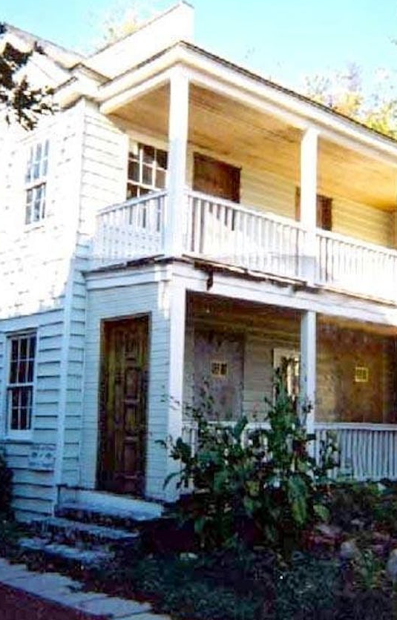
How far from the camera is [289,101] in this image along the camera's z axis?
961 cm

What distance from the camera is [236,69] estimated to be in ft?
28.8

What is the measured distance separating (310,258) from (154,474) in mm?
3744

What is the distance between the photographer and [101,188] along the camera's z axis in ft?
31.2

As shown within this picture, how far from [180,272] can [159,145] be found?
2.93 meters

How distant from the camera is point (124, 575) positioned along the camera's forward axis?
6361 mm

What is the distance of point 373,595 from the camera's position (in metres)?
4.90

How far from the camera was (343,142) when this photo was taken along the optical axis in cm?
1058

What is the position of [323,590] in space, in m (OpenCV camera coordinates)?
(0.90, 2.02, 5.26)

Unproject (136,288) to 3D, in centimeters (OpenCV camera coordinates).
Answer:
(-73, -25, 857)

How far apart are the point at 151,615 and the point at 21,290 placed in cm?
584

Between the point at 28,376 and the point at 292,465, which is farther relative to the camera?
the point at 28,376

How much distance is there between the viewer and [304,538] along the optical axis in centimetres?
686

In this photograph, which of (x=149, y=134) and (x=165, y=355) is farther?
(x=149, y=134)

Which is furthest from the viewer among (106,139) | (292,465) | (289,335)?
(289,335)

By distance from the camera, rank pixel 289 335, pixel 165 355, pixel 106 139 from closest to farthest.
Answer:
pixel 165 355
pixel 106 139
pixel 289 335

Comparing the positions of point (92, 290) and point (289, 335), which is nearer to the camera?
point (92, 290)

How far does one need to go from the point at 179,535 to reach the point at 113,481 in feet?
5.62

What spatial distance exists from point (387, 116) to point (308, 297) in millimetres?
14057

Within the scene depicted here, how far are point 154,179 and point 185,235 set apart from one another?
1.99m

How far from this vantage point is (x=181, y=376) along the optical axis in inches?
314

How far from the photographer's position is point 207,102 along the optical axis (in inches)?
374

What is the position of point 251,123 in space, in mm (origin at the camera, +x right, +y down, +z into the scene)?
(745, -2603, 10135)
